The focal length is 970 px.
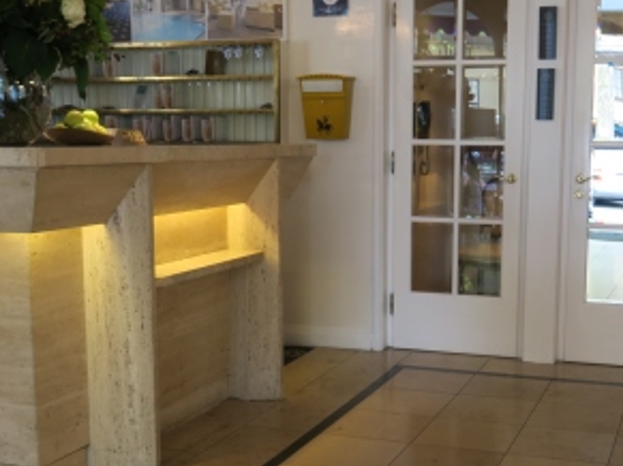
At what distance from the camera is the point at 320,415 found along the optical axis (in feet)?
14.7

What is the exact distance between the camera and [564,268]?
17.6 feet

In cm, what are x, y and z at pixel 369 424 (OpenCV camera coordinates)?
(26, 87, 437)

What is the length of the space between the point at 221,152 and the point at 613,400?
2.27 meters

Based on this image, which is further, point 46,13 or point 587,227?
point 587,227

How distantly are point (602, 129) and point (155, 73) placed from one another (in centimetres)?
273

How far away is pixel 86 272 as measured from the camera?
3605 millimetres

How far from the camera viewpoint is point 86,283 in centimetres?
361

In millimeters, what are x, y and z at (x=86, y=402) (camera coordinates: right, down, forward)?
(-845, 644, 3679)

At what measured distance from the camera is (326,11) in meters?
5.71

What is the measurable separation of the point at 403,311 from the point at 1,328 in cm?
290

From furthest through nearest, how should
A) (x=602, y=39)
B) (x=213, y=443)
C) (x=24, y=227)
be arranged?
1. (x=602, y=39)
2. (x=213, y=443)
3. (x=24, y=227)

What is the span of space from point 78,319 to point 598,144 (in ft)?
10.0

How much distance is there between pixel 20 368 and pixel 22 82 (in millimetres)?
984

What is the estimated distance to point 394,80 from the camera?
5.65m

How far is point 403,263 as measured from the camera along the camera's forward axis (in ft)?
18.9

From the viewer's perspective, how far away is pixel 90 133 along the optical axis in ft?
11.5

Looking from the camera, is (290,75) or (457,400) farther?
(290,75)

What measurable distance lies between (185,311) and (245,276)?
0.42 metres

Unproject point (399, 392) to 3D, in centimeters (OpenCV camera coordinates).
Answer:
(45, 81, 489)

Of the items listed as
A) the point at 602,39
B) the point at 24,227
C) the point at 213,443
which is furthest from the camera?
the point at 602,39

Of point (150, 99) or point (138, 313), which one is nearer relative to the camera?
point (138, 313)

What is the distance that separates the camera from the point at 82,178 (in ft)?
10.5
